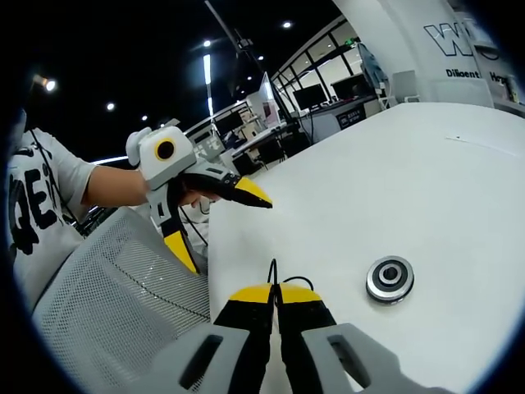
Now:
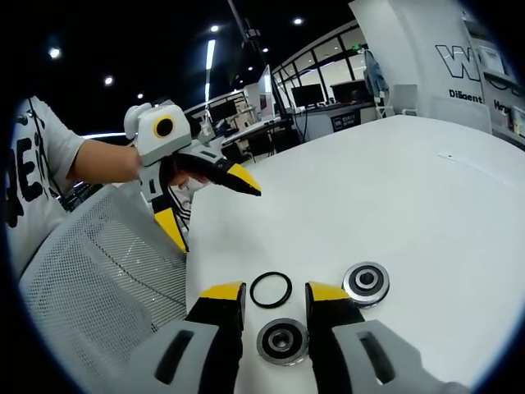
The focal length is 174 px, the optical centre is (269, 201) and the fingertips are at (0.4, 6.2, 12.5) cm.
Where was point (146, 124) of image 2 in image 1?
[147, 149]
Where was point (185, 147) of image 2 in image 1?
[191, 166]
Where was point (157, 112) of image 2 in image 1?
[156, 136]
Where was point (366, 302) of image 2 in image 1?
[392, 297]
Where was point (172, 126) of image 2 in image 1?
[173, 148]
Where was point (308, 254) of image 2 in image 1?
[329, 255]
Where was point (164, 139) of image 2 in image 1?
[167, 162]
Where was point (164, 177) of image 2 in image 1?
[173, 199]
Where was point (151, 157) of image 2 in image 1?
[157, 180]
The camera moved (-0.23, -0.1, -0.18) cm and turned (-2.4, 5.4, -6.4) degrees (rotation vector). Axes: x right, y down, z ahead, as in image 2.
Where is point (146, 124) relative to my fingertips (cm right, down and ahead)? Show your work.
Match in image 1: (147, 149)
Lens distortion: too large to triangulate
Estimated depth ≈ 15.0 cm
Right of the camera ≈ -14.3 cm
Down from the camera ≈ -9.0 cm
Offset = (right, down, depth) - fingertips = (-14.3, -9.0, 15.0) - (0.4, 6.2, 12.5) = (-14.7, -15.2, 2.5) cm
Between the fingers? no
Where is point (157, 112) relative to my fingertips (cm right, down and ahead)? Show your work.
Match in image 1: (156, 136)
Lens distortion: too large to triangulate
Estimated depth ≈ 15.5 cm
Right of the camera ≈ -13.4 cm
Down from the camera ≈ -10.6 cm
Offset = (right, down, depth) - fingertips = (-13.4, -10.6, 15.5) - (0.4, 6.2, 12.5) = (-13.8, -16.8, 3.0) cm
Between the fingers? no
